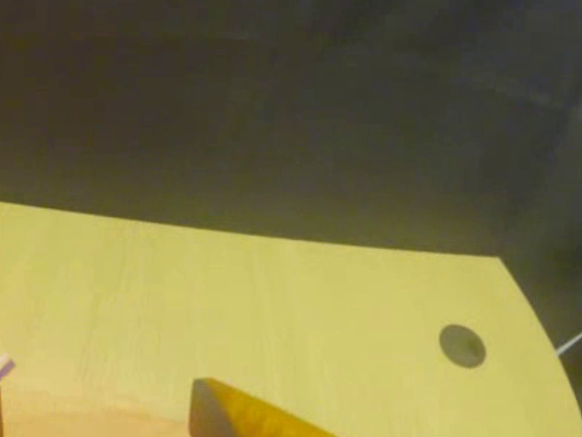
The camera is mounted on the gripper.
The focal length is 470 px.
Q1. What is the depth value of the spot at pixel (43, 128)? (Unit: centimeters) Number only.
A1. 33.6

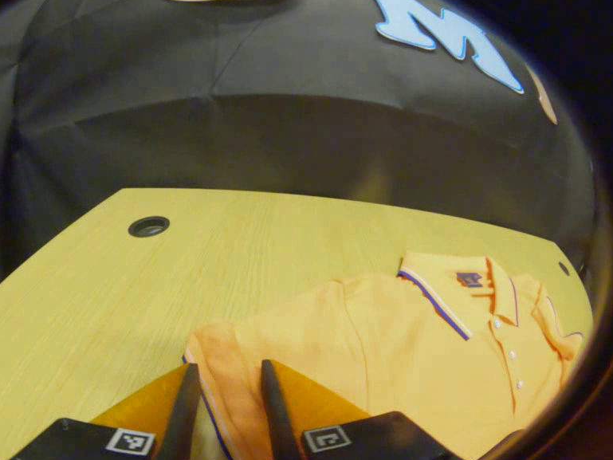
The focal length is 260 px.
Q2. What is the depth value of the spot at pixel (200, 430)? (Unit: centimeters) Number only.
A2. 9.0

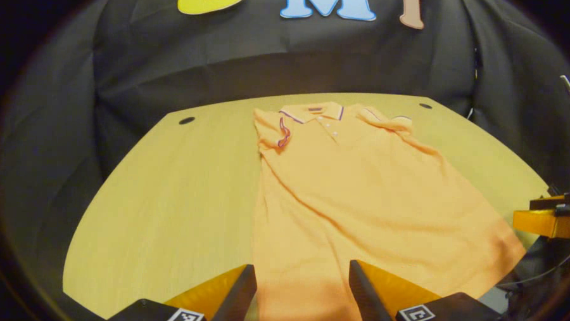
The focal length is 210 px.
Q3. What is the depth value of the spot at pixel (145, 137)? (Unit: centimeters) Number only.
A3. 54.9

